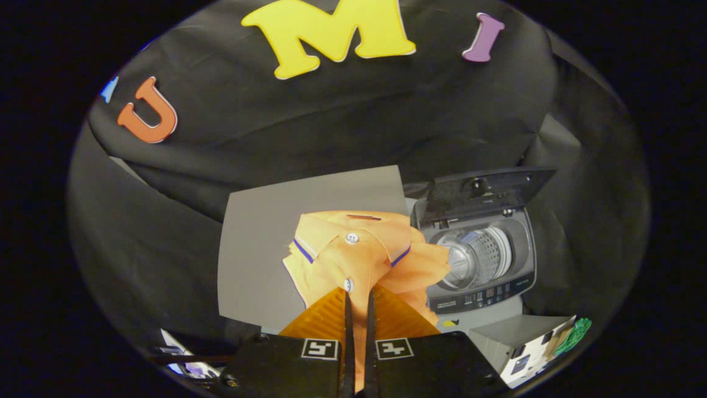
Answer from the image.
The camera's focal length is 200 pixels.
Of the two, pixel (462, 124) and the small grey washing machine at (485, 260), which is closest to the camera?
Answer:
small grey washing machine at (485, 260)
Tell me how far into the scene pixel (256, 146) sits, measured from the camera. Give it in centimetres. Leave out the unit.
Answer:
59.5
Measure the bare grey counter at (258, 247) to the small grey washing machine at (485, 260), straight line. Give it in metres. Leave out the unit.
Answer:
0.669
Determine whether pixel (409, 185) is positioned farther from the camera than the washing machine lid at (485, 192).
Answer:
Yes
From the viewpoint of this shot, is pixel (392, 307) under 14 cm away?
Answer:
Yes
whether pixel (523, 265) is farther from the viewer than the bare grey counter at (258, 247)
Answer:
Yes
